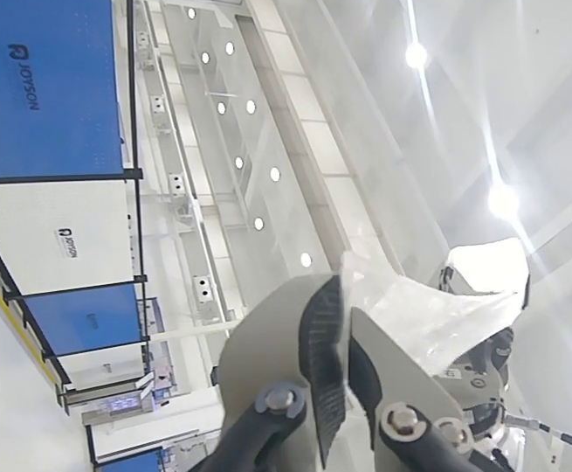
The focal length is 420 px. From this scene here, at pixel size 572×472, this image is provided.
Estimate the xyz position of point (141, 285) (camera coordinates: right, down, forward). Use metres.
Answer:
(-1.333, 0.466, 4.058)

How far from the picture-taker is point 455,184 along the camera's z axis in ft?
18.112

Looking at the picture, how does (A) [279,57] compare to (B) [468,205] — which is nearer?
(B) [468,205]

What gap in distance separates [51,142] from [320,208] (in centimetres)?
477.0

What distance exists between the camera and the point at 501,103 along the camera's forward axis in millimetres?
5004

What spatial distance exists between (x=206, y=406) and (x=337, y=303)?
6435 millimetres

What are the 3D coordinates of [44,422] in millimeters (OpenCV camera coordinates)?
(-2341, 1788, 4048)

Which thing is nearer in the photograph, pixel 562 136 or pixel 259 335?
pixel 259 335

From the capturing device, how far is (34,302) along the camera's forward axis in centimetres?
382.0

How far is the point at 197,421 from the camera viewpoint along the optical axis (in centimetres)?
583.7

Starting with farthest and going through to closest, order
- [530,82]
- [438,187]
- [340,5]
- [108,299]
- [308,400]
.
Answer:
[340,5], [438,187], [530,82], [108,299], [308,400]

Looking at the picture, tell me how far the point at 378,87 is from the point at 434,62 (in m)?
1.017

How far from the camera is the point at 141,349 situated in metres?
5.012

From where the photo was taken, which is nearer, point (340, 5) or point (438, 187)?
point (438, 187)

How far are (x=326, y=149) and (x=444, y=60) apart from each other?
226.9 cm

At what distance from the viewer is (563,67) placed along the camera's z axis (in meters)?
4.419

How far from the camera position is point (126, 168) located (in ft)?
9.731

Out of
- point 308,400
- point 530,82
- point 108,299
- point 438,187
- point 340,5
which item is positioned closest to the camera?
point 308,400

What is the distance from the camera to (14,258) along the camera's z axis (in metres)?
3.342

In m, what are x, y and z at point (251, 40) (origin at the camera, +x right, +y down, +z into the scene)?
(-0.592, -3.518, 8.378)

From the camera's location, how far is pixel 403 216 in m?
6.246

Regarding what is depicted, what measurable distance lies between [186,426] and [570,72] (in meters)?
6.502

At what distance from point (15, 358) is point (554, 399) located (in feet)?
18.258
